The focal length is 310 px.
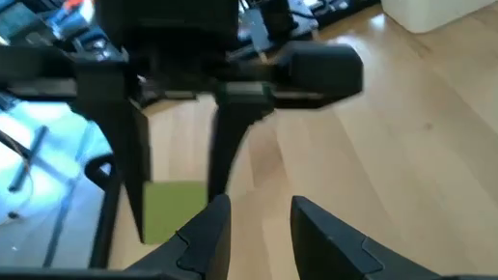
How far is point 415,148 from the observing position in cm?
38.1

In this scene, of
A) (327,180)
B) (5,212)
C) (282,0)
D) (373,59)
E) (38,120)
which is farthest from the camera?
(38,120)

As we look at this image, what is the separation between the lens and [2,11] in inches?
104.07

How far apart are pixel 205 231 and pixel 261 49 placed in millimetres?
575

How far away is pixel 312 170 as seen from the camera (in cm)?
41.5

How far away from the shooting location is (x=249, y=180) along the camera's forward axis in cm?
44.3

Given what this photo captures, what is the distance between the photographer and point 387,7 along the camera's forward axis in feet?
1.804

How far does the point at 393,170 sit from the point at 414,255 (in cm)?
10.2

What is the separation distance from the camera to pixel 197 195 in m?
0.157

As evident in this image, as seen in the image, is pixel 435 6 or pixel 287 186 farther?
pixel 435 6

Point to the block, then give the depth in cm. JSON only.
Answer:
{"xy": [171, 206], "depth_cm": 15.4}

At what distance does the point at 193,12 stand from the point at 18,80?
0.295 feet

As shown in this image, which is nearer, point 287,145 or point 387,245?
point 387,245

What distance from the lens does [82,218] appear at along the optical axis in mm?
1794

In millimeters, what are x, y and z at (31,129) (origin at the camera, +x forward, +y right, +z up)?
(2906, -2107, 109)

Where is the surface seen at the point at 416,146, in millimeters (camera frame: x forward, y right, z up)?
(382, 200, -8)

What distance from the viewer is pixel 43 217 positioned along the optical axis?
1.946m

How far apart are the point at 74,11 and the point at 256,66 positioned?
193.6 centimetres
